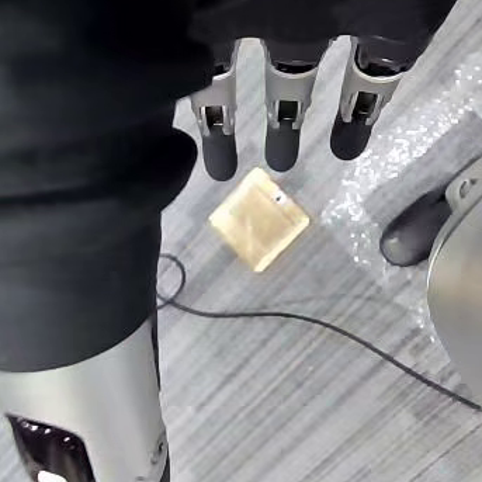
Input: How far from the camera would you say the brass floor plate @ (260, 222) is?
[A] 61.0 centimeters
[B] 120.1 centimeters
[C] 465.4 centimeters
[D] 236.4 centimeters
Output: A
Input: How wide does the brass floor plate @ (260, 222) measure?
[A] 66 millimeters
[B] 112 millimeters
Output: B
